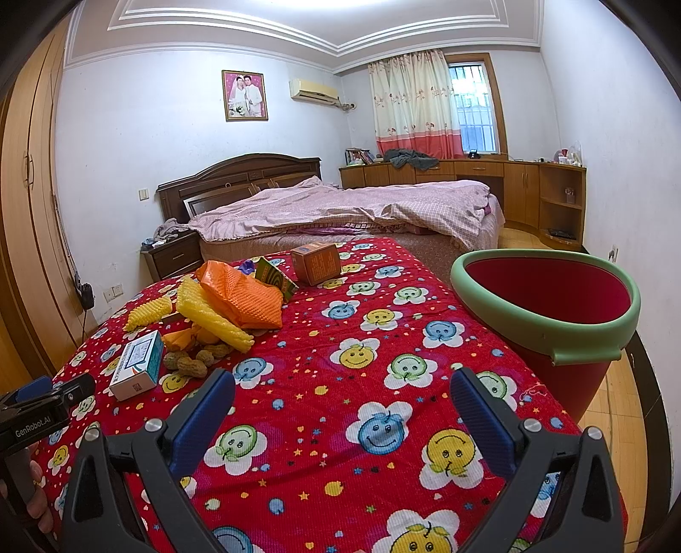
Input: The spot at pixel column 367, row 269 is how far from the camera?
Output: 0.351 meters or so.
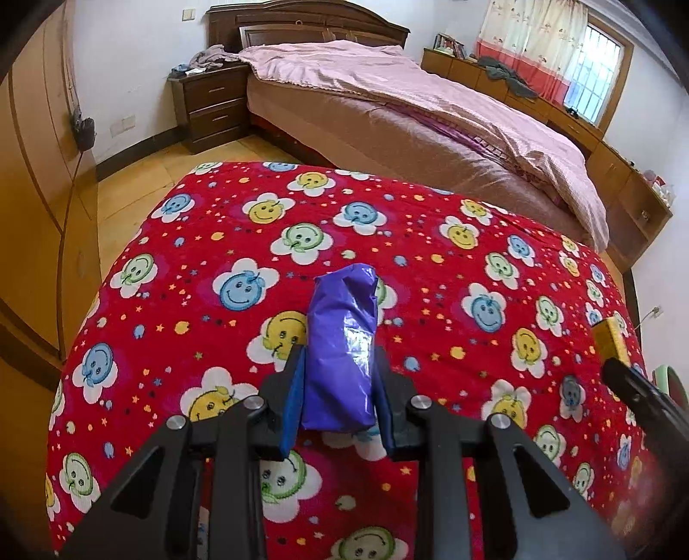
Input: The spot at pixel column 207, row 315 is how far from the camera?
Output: 0.137 meters or so.
